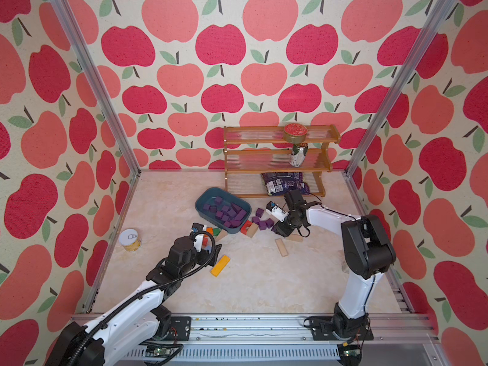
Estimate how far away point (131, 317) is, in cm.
49.8
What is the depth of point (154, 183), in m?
1.18
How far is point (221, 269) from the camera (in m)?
0.88
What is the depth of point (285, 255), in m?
0.92
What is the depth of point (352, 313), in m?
0.63
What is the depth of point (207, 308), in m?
0.80
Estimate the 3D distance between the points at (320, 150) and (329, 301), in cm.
67.0
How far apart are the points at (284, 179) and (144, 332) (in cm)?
82.0
